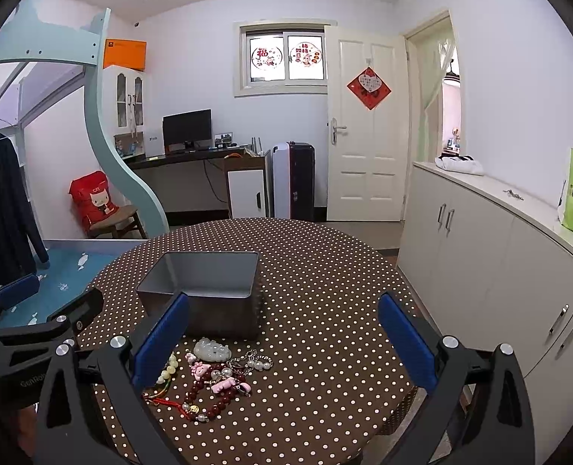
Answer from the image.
Point 131,198 vs point 281,375, which is nearer the lens?
Point 281,375

Need to know the nearer one: point 247,426 or point 121,236.
Point 247,426

what is distance between point 247,426 and point 281,375
Round it.
Around 0.07m

Is point 159,246 at a shallower depth than point 114,269? Write 1 for yes and 0 for no.
0

I'm wondering how far point 114,269 is from point 121,236. Round it.
Around 1.48m

Say the depth of point 207,97. Round it.
Around 1.90m

